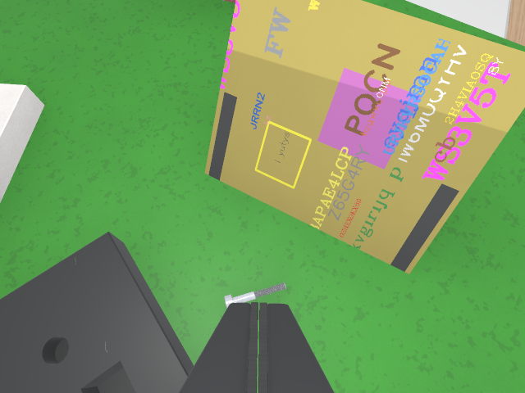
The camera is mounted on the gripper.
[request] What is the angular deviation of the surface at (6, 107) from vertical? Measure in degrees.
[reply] 90
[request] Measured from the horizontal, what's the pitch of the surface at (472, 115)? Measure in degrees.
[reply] 55
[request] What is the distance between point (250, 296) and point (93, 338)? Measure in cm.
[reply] 5.5
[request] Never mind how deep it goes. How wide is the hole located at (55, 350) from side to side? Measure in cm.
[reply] 0.9
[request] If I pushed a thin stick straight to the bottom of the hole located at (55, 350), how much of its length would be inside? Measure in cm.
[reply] 0.7
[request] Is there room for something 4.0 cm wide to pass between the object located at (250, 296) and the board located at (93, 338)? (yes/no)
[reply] no
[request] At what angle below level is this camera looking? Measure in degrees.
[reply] 65
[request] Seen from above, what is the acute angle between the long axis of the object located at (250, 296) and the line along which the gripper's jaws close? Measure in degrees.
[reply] 17
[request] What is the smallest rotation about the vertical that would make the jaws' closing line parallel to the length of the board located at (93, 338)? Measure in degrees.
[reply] 53
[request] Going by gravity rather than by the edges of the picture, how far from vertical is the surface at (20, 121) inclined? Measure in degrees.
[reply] 0
